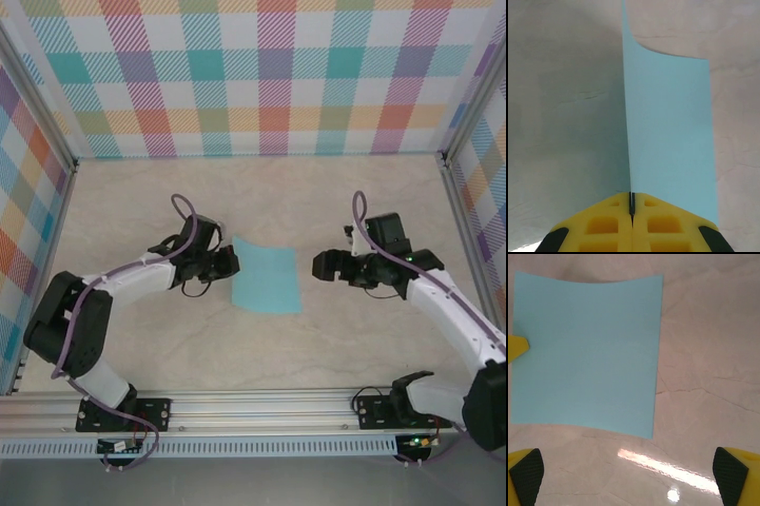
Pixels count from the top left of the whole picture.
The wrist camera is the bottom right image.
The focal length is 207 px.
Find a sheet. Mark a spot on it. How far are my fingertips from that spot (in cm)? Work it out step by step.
Where the fingertips would meet: at (627, 458), depth: about 9.3 cm
Sheet: at (585, 354), depth: about 29.1 cm
Forward = object depth - fingertip depth = 29.1 - 9.3 = 19.8 cm
Right of the fingertips: about -5.7 cm
Down from the fingertips: about -7.3 cm
Straight-line distance = sqrt(forward^2 + right^2 + down^2) = sqrt(19.8^2 + (-5.7)^2 + (-7.3)^2) = 21.9 cm
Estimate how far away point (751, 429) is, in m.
0.187
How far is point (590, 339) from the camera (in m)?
0.287
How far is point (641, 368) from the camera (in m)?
0.248
